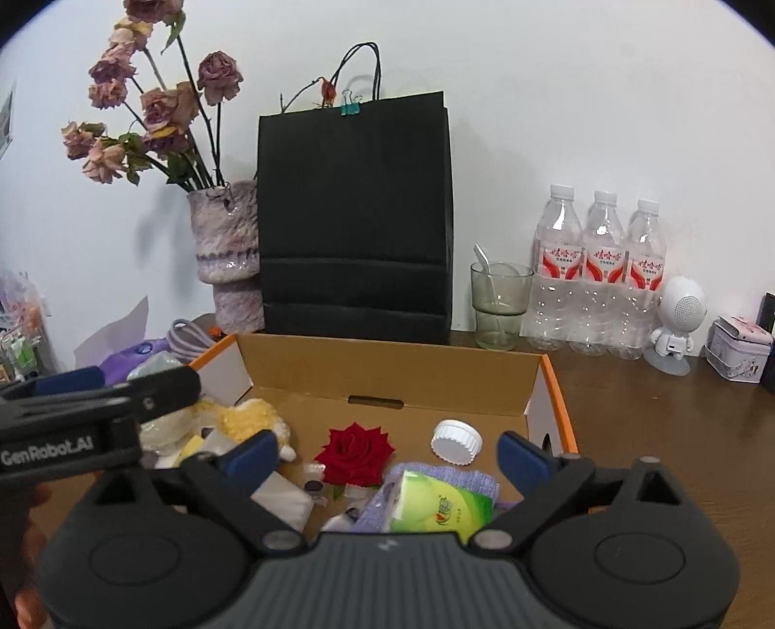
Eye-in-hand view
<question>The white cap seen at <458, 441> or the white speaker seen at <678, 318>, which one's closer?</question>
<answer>the white cap</answer>
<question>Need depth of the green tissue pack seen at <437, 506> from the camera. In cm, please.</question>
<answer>20.1 centimetres</answer>
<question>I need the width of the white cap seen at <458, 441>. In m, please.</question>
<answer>0.040 metres</answer>
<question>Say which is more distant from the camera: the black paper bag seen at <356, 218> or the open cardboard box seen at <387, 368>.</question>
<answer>the black paper bag</answer>
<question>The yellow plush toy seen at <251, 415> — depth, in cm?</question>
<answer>27.6 centimetres</answer>
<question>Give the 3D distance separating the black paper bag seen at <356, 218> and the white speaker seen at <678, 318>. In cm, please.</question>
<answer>45.5 centimetres</answer>
